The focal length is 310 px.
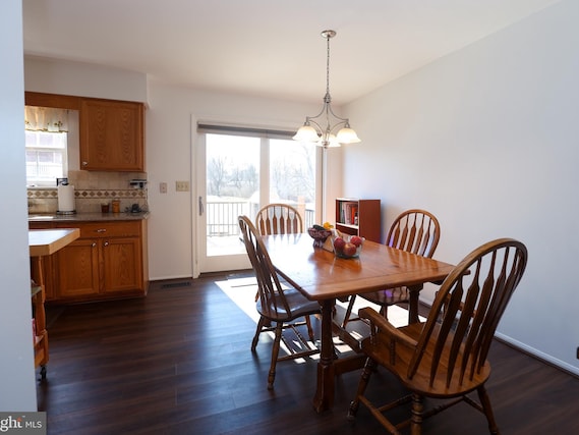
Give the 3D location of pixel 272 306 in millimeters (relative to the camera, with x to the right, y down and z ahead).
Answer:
(-101, 532, 1889)

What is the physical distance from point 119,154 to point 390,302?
119 inches

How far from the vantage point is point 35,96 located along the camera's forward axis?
10.2 ft

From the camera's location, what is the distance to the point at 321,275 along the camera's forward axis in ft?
5.15

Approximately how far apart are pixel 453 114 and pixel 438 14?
0.86 m

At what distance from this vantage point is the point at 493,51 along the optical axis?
93.2 inches

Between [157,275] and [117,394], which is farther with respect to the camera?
[157,275]

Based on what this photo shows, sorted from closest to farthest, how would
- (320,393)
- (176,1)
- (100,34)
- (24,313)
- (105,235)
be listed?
(24,313) < (320,393) < (176,1) < (100,34) < (105,235)

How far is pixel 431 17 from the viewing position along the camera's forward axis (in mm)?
2201

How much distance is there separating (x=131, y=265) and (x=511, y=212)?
3422 millimetres

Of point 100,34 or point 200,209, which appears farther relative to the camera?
point 200,209

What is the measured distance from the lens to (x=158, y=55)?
2.94 meters

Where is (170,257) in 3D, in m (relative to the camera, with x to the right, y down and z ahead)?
(-1.45, 0.49, 3.91)

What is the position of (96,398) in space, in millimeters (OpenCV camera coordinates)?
(-1041, 979, 1738)

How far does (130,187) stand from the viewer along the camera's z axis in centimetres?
369

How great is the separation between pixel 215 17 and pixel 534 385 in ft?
10.4

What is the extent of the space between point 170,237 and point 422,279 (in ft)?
10.4

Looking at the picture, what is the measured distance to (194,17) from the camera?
7.51 feet

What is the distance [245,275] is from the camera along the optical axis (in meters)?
4.06

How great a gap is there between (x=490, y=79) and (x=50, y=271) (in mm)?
4111

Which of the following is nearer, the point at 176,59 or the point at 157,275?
the point at 176,59

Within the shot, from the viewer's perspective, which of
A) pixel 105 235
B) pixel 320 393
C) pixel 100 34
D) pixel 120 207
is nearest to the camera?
pixel 320 393

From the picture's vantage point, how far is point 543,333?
2074 mm
